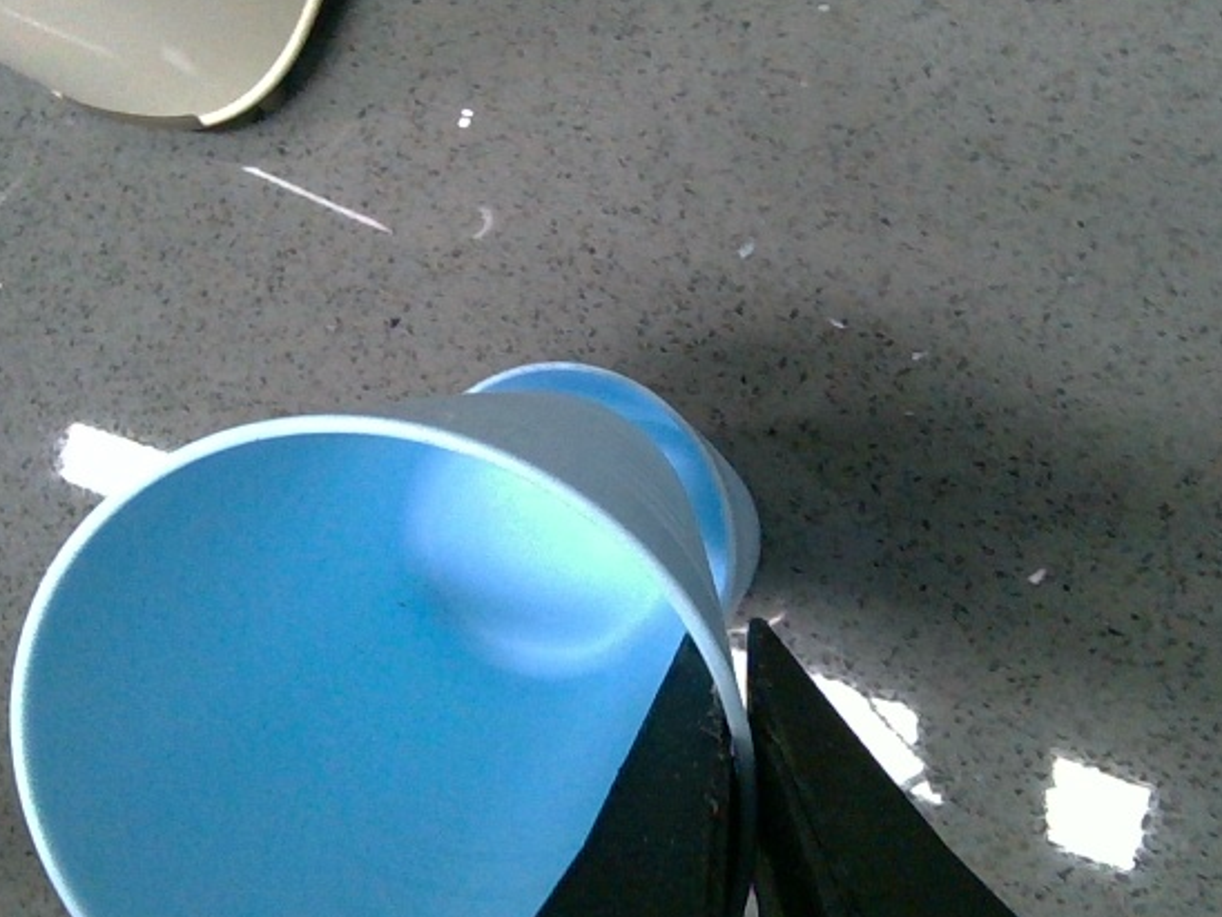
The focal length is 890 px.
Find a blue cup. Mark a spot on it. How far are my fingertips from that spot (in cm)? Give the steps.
Where the fingertips would meet: pixel (699, 643), depth ≈ 10.0 cm
Blue cup: pixel (340, 672), depth ≈ 14.7 cm
Forward = object depth - fingertip depth = 14.7 - 10.0 = 4.7 cm
Right of the fingertips ≈ -5.6 cm
Down from the fingertips ≈ 1.6 cm
Total distance = √(forward² + right² + down²) = √(4.7² + (-5.6)² + 1.6²) = 7.5 cm
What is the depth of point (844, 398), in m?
0.249
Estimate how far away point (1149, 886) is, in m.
0.216
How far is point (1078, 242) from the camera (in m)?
0.233
